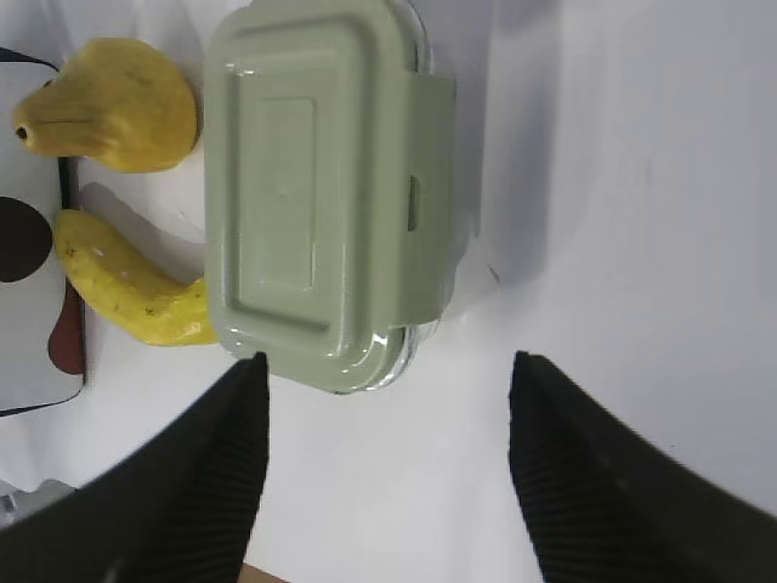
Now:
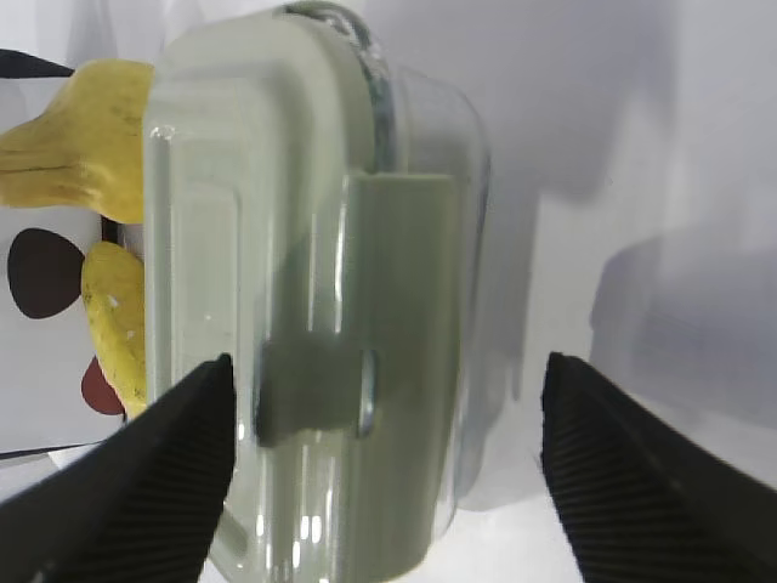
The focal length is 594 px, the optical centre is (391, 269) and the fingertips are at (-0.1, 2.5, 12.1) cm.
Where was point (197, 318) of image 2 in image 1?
[271, 196]
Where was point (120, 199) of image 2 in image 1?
[133, 148]
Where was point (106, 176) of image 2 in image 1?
[123, 128]
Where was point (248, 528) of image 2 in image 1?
[329, 320]
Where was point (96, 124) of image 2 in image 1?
[114, 85]
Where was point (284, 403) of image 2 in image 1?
[360, 220]
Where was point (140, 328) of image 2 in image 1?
[131, 269]
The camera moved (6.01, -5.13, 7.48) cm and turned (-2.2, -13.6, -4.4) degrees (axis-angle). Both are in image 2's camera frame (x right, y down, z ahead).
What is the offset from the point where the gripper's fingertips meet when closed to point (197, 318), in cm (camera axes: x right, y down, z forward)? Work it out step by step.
Same point in image 1: (271, 196)
Lens distortion: small
Without the rotation = (271, 196) rotated by (2.2, 13.6, 4.4) degrees = (420, 171)
Parallax in x = 420 - 197 = 223 px
Pixels from centre = 420 - 391 = 29 px
Depth = (focal length * move right - pixels from centre * move ahead) / parallax = (594 * 6.01 - 29 * 7.48) / 223 = (3569.94 - 216.92) / 223 = 3353.02 / 223 = 15.0 cm
Right of the camera = (x - centre x) * depth / focal length = (197 - 391) * 15.0 / 594 = -4.9 cm
Down from the camera = (y - centre y) * depth / focal length = (318 - 269) * 15.0 / 594 = 1.2 cm
Offset = (right, down, depth) - fingertips = (-4.9, 1.2, 15.0) - (-0.1, 2.5, 12.1) = (-4.8, -1.3, 2.9) cm
Would closing now pinch that exact spot? no
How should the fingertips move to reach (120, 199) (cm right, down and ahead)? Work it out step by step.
Same point in image 1: (133, 148)
Lens distortion: small
Without the rotation = (133, 148) rotated by (2.2, 13.6, 4.4) degrees = (296, 120)
Parallax in x = 296 - 120 = 176 px
Pixels from centre = 296 - 391 = -95 px
Depth = (focal length * move right - pixels from centre * move ahead) / parallax = (594 * 6.01 - (-95) * 7.48) / 176 = (3569.94 - (-710.6)) / 176 = 4280.54 / 176 = 24.3 cm
Right of the camera = (x - centre x) * depth / focal length = (120 - 391) * 24.3 / 594 = -11.1 cm
Down from the camera = (y - centre y) * depth / focal length = (199 - 269) * 24.3 / 594 = -2.9 cm
Offset = (right, down, depth) - fingertips = (-11.1, -2.9, 24.3) - (-0.1, 2.5, 12.1) = (-11.0, -5.4, 12.2) cm
Would closing now pinch that exact spot? no
